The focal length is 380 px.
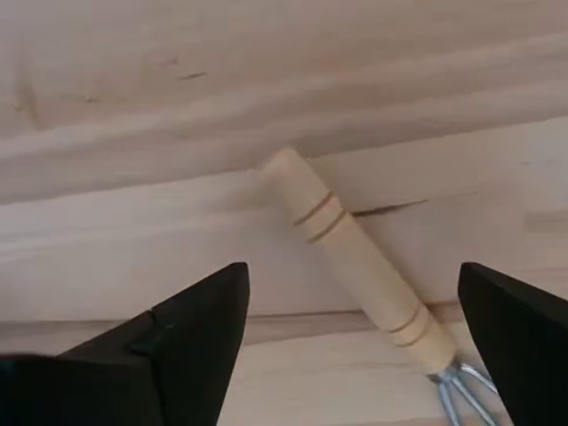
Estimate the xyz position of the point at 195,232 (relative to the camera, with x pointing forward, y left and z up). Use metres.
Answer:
(0.138, 0.030, -0.007)

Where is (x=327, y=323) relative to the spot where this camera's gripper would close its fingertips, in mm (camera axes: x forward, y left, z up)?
(33, 5, -21)

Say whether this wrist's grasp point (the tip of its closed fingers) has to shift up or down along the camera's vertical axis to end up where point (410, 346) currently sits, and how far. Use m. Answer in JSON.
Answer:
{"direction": "down", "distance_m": 0.024}

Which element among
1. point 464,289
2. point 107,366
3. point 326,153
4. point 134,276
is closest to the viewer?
point 107,366

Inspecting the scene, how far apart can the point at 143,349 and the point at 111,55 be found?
9.9 cm

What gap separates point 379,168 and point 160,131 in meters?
0.07

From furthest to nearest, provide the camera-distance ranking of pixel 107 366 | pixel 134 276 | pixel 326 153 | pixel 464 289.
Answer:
pixel 134 276
pixel 326 153
pixel 464 289
pixel 107 366

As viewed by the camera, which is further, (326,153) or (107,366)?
(326,153)

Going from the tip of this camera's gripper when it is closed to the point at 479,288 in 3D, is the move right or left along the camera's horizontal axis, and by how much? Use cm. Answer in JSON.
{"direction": "right", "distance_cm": 2.7}

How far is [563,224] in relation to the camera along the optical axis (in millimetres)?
118

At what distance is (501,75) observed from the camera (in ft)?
0.36

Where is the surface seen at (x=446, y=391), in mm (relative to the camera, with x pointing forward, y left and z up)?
(141, -63, -69)

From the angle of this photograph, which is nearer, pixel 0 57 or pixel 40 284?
pixel 0 57

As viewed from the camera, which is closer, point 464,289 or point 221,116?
point 464,289

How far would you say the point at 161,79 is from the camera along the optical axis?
12.5cm

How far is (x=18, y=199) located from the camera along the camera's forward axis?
5.70 inches

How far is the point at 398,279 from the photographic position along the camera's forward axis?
121 mm

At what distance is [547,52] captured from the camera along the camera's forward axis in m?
0.11

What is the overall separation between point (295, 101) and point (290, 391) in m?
0.11

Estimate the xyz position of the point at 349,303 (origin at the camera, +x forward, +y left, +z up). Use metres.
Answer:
(0.138, -0.024, -0.033)

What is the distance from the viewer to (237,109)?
0.12m

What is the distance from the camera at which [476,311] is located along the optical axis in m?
0.09

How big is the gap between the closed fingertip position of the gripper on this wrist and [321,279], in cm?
3.0

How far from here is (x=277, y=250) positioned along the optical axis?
136mm

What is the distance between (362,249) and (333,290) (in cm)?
2.7

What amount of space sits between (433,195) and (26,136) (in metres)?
0.14
